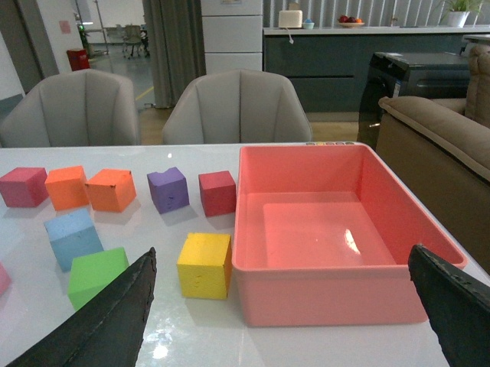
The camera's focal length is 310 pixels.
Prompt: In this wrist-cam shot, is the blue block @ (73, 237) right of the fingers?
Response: No.

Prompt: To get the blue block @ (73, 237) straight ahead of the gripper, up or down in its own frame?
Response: Down.

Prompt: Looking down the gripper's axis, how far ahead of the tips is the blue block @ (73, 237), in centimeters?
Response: ~26.3 cm.

